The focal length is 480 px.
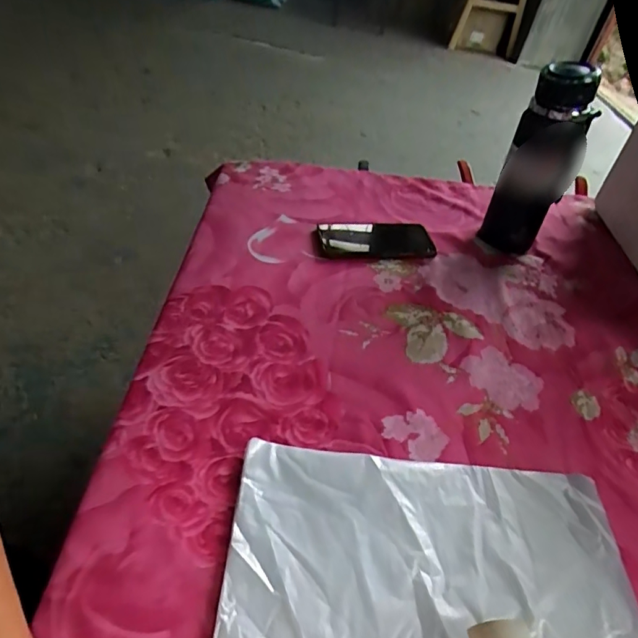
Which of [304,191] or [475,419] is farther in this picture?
[304,191]

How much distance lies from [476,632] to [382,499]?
0.114 m

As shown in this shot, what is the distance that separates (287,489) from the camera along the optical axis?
0.405 meters

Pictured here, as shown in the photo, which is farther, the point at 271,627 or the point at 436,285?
the point at 436,285

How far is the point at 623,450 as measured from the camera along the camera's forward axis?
0.474 m

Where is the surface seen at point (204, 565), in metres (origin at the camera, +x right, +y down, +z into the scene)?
(-0.086, 0.184, 0.361)

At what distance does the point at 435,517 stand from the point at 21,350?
44.35 inches

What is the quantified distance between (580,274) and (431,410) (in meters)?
0.336

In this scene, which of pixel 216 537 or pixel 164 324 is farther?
pixel 164 324

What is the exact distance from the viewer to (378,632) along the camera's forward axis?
0.335m

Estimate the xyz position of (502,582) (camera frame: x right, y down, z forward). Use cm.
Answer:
(13.9, 20.0, 36.6)

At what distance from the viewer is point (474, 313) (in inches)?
23.45

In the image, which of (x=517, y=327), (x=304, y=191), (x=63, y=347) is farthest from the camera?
(x=63, y=347)

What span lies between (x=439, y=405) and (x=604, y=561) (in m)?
0.182

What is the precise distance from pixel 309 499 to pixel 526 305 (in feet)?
1.261

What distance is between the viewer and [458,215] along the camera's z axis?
759 mm

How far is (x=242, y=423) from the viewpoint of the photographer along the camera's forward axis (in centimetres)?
45.4

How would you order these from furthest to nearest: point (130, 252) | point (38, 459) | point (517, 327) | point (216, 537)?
1. point (130, 252)
2. point (38, 459)
3. point (517, 327)
4. point (216, 537)

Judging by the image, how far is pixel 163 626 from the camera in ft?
1.084

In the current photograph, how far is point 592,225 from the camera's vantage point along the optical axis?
0.786 m

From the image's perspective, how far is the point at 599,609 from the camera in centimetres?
35.7

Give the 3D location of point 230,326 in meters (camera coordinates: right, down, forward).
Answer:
(-0.099, 0.009, 0.541)

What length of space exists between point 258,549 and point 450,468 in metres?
0.182
